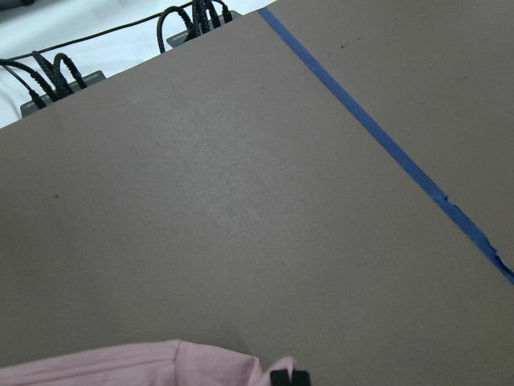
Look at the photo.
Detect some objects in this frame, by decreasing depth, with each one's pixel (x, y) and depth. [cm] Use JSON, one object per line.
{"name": "black cable", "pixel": [227, 17], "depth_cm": 38.1}
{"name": "black cable", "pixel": [215, 20], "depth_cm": 36.7}
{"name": "black cable", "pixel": [195, 11], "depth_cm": 35.6}
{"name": "black cable", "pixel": [63, 89], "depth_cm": 31.7}
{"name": "blue tape strip", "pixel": [475, 235], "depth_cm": 23.8}

